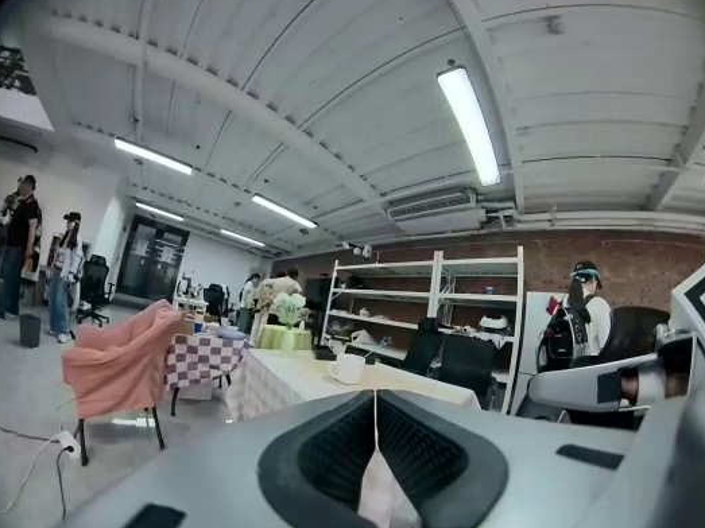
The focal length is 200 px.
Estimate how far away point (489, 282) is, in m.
2.60
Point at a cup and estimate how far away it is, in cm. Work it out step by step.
Pixel: (348, 369)
Edges: (329, 365), (361, 371)
Span in pixels = sqrt((361 - 329)^2 + (371 - 365)^2) = 33 px
Actual span ≈ 10.8 cm
Distance = focal length * actual span / span in pixels = 200 * 10.8 / 33 = 65.5 cm
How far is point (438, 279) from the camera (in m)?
2.44
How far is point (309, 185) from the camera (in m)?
2.90
